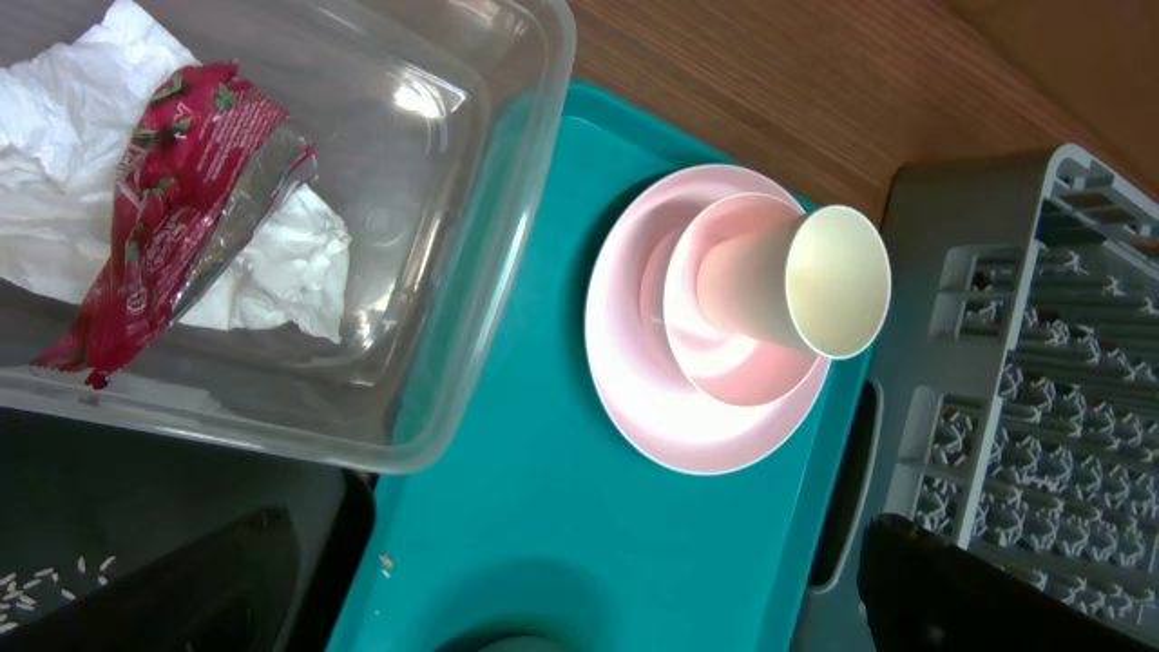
**Question:** Which side of the cup do I nudge, right or left, so it ends up closer to the middle of the image?
**Answer:** right

**Question:** If this photo were cut into a left photo and a right photo, which one, right or left, would the cup mostly fit into?
**Answer:** right

